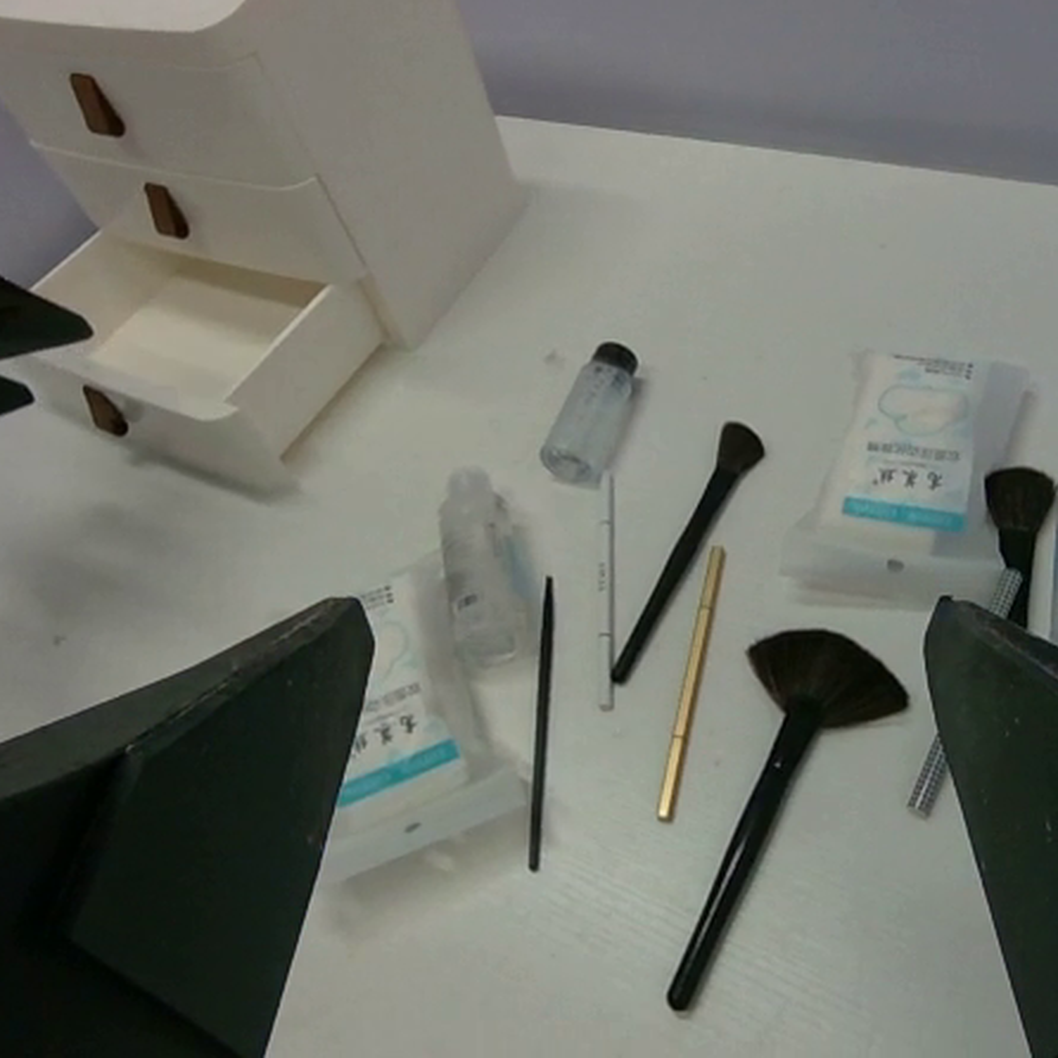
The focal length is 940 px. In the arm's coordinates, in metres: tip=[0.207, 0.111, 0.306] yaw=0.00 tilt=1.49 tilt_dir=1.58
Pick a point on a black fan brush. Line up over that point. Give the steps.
Black fan brush: pixel (781, 774)
Going straight down, the gripper lands at: (777, 964)
Offset right in the image: about 0.008 m
Offset up in the image: about 0.079 m
Image right, in the arm's axes = (cos(yaw), sin(yaw)) = (cos(0.00), sin(0.00)) = (1.000, 0.000)
Image up, in the arm's axes = (-sin(yaw), cos(yaw)) = (0.000, 1.000)
Move = offset right * image right + offset up * image up = 0.008 * (1.000, 0.000) + 0.079 * (0.000, 1.000) = (0.008, 0.079) m
Goal = tip + move = (0.207, 0.111) + (0.008, 0.079) = (0.215, 0.190) m
Distance to move = sqrt(0.008^2 + 0.079^2) = 0.079 m
Already lined up (within 0.02 m)? 0.079 >= 0.02, so no
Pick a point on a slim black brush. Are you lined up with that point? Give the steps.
Slim black brush: pixel (691, 542)
Going straight down, the gripper lands at: (777, 964)
Offset right in the image: about -0.031 m
Offset up in the image: about 0.214 m
Image right, in the arm's axes = (cos(yaw), sin(yaw)) = (cos(0.00), sin(0.00)) = (1.000, 0.000)
Image up, in the arm's axes = (-sin(yaw), cos(yaw)) = (0.000, 1.000)
Move = offset right * image right + offset up * image up = -0.031 * (1.000, 0.000) + 0.214 * (0.000, 1.000) = (-0.031, 0.214) m
Goal = tip + move = (0.207, 0.111) + (-0.031, 0.214) = (0.176, 0.325) m
Distance to move = sqrt((-0.031)^2 + 0.214^2) = 0.216 m
Lined up (within 0.02 m)? 0.216 >= 0.02, so no
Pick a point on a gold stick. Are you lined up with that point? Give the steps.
Gold stick: pixel (691, 679)
Going straight down, the gripper lands at: (777, 964)
Offset right in the image: about -0.033 m
Offset up in the image: about 0.132 m
Image right, in the arm's axes = (cos(yaw), sin(yaw)) = (cos(0.00), sin(0.00)) = (1.000, 0.000)
Image up, in the arm's axes = (-sin(yaw), cos(yaw)) = (0.000, 1.000)
Move = offset right * image right + offset up * image up = -0.033 * (1.000, 0.000) + 0.132 * (0.000, 1.000) = (-0.033, 0.132) m
Goal = tip + move = (0.207, 0.111) + (-0.033, 0.132) = (0.174, 0.243) m
Distance to move = sqrt((-0.033)^2 + 0.132^2) = 0.136 m
Lined up (within 0.02 m)? 0.136 >= 0.02, so no
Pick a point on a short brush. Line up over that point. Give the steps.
Short brush: pixel (1014, 513)
Going straight down, the gripper lands at: (777, 964)
Offset right in the image: about 0.140 m
Offset up in the image: about 0.208 m
Image right, in the arm's axes = (cos(yaw), sin(yaw)) = (cos(0.00), sin(0.00)) = (1.000, 0.000)
Image up, in the arm's axes = (-sin(yaw), cos(yaw)) = (0.000, 1.000)
Move = offset right * image right + offset up * image up = 0.140 * (1.000, 0.000) + 0.208 * (0.000, 1.000) = (0.140, 0.208) m
Goal = tip + move = (0.207, 0.111) + (0.140, 0.208) = (0.347, 0.319) m
Distance to move = sqrt(0.140^2 + 0.208^2) = 0.251 m
Already lined up (within 0.02 m)? 0.251 >= 0.02, so no
